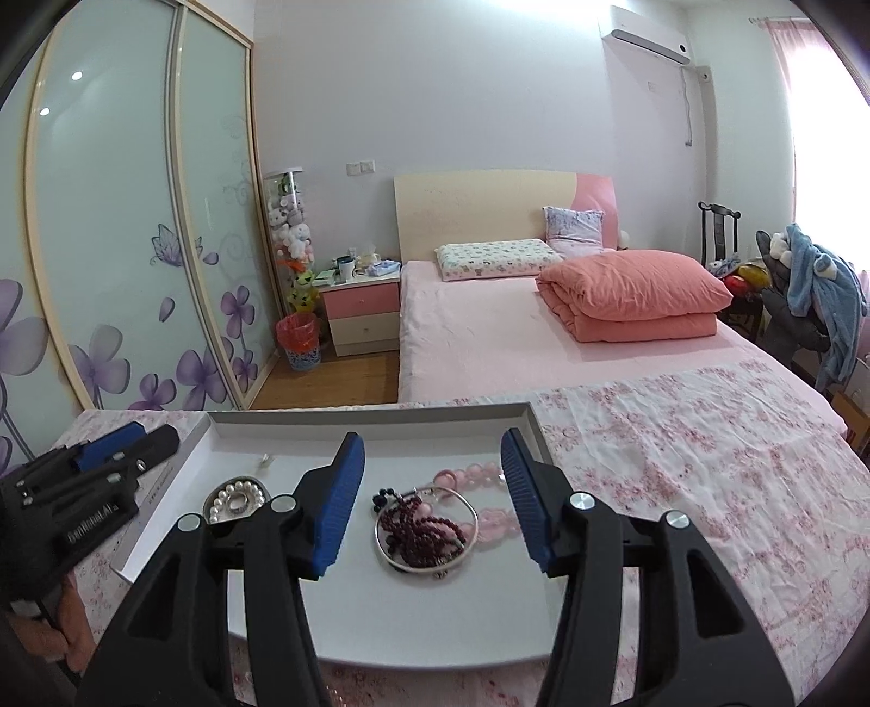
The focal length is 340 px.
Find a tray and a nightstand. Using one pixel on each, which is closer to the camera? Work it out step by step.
Tray: pixel (493, 612), depth ~ 15.4 cm
Nightstand: pixel (364, 305), depth ~ 188.2 cm
Depths: 15.4 < 188.2
Answer: tray
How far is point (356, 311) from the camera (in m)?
1.90
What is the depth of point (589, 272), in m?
1.06
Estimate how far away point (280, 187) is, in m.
1.69
